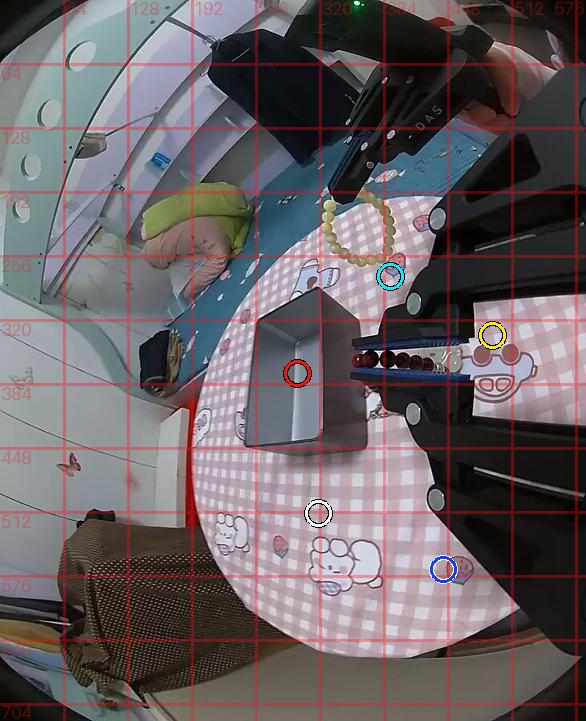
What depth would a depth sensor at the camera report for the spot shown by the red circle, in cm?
About 32.8 centimetres from the camera.
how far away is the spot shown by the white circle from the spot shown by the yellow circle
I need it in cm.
That's roughly 22.7 centimetres.
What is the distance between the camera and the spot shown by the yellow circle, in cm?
Its depth is about 18.1 centimetres.
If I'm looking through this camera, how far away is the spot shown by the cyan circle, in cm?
About 28.1 centimetres from the camera.
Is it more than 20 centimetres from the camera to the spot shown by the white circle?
Yes.
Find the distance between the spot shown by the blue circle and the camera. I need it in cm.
I'd estimate 13.9 centimetres.
